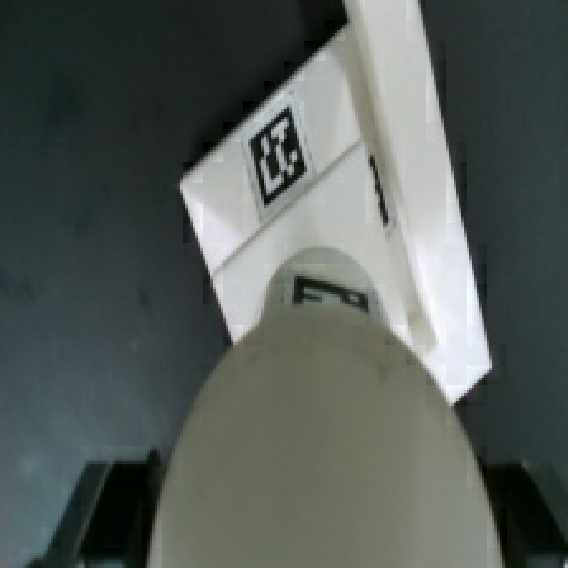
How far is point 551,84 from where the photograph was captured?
18.8 centimetres

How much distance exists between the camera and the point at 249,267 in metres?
0.130

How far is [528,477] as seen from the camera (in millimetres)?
85

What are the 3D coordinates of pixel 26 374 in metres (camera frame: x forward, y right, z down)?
(0.202, -0.132, 0.027)

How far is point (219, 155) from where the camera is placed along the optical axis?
173 millimetres

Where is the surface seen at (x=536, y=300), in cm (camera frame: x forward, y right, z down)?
(20.8, 12.8, 0.6)

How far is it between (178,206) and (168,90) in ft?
0.098

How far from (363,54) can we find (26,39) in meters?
0.143

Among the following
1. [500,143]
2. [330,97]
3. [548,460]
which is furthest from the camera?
[548,460]

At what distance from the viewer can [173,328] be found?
20.0 cm

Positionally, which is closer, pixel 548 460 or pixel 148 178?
pixel 148 178

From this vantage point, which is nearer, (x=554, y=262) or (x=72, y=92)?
(x=72, y=92)

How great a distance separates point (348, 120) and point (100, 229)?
0.118m

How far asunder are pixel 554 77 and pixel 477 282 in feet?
0.207

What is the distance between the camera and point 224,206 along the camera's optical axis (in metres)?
0.171

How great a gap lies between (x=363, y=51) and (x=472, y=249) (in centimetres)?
8.5

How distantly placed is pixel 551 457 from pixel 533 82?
0.120m

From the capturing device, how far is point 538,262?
0.204 m

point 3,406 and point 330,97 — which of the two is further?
point 3,406

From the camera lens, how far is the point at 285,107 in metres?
0.170

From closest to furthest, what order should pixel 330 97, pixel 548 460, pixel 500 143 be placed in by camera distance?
pixel 330 97 < pixel 500 143 < pixel 548 460

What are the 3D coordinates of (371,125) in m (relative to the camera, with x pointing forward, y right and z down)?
(0.174, 0.036, -0.037)

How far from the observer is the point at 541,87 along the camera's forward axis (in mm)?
188
